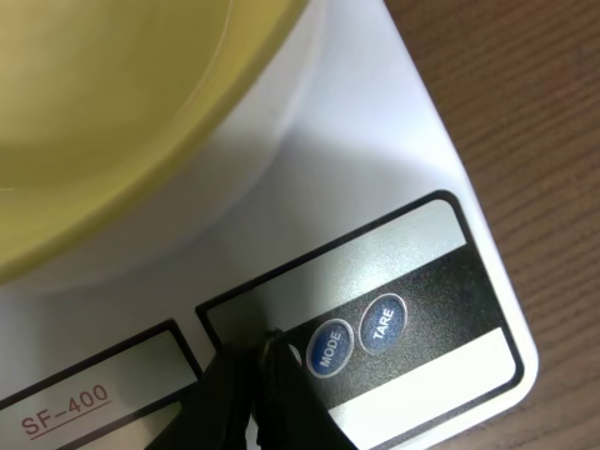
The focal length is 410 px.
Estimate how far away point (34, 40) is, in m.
0.081
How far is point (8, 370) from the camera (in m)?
0.096
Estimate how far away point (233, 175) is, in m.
0.092
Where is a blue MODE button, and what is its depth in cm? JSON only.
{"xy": [330, 349], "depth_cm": 9.9}
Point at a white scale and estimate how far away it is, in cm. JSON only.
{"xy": [24, 369], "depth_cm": 9.6}
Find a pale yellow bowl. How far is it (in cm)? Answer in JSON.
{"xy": [38, 104], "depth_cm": 8.1}
